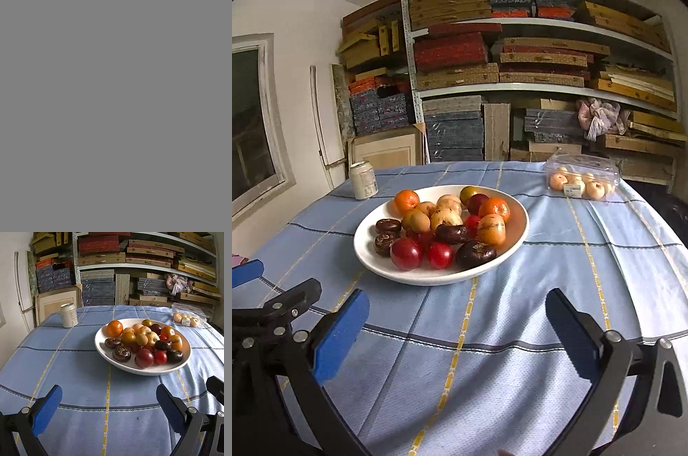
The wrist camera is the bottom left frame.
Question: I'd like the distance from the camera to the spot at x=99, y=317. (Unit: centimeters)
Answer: 51.1 centimeters.

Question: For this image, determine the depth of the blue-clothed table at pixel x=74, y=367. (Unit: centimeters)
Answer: 26.0 centimeters.

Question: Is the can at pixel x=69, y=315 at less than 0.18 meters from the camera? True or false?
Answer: False.

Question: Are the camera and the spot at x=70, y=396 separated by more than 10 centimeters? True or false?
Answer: True.

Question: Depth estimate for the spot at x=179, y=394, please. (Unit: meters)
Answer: 0.188 meters.

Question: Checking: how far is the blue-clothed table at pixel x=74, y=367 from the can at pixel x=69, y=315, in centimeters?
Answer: 23.4 centimeters.

